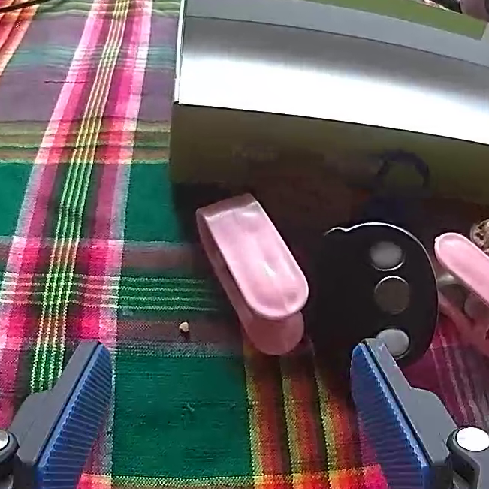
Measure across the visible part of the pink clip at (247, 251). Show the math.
Actual span ≈ 4.9 cm
Edges: (221, 200), (296, 346)
Apparent span = √((296 - 221)² + (346 - 200)²) = 164 px
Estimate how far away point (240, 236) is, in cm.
13.2
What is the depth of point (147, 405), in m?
0.12
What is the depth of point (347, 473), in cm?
11.2
